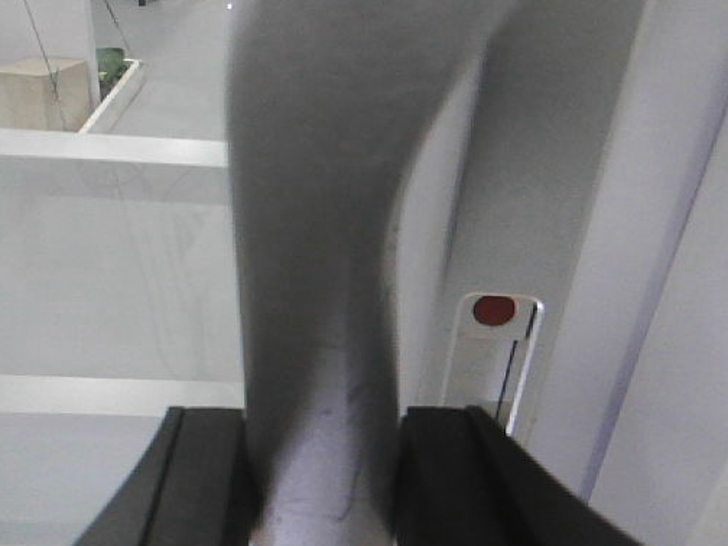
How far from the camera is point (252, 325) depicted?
3.60 inches

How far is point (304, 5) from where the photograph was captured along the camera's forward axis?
67mm

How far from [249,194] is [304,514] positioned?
5.0cm

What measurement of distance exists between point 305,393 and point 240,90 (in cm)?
4.1

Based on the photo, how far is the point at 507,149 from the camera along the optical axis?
0.193 meters

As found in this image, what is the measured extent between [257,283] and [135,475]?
0.103 ft

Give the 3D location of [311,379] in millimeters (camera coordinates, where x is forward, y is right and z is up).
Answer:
(94, -7, -14)

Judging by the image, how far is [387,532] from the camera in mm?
110

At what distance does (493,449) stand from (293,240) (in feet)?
0.136

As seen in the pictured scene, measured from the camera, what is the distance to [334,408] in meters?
0.096

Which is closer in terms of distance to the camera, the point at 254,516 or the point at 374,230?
the point at 374,230

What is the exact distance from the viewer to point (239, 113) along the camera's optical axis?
7.5 centimetres

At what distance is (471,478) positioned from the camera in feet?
0.313

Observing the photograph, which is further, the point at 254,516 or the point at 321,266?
the point at 254,516

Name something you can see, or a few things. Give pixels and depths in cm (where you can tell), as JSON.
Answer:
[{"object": "lock plate", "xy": [500, 348]}, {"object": "grey handle", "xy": [327, 204], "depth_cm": 7.9}]

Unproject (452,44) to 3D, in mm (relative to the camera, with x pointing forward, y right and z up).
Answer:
(69, 8, 22)

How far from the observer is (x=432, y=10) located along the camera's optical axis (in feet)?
0.221
